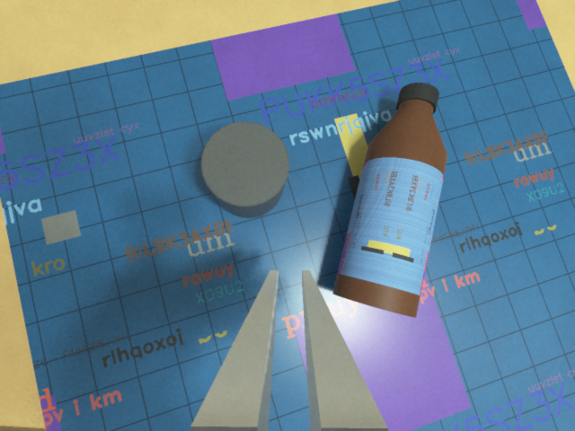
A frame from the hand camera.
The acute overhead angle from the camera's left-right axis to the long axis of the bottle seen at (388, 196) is 75 deg.
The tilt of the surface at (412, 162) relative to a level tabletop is 9 deg.
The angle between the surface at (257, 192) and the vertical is 90 deg.
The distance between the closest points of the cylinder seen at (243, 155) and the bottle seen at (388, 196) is 54 mm.
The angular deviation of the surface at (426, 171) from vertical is 79 deg.
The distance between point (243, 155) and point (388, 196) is 101 mm.
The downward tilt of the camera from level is 81 deg.
